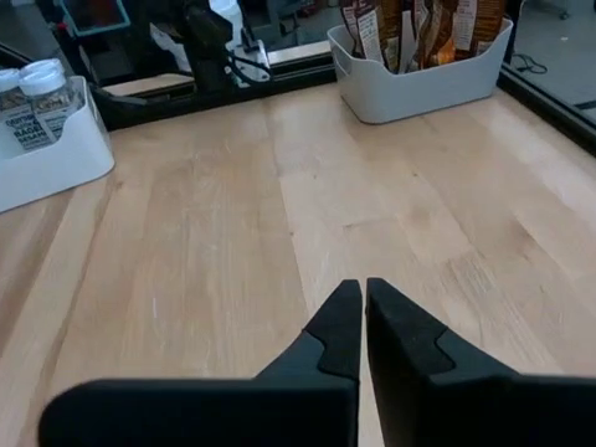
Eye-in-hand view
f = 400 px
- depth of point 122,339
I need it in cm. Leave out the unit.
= 30.7
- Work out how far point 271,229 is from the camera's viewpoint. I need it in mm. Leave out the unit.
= 372
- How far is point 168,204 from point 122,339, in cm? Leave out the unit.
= 16.2
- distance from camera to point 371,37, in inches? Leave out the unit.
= 18.2
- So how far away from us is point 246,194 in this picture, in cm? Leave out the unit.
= 41.9
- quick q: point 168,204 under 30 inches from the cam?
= Yes.
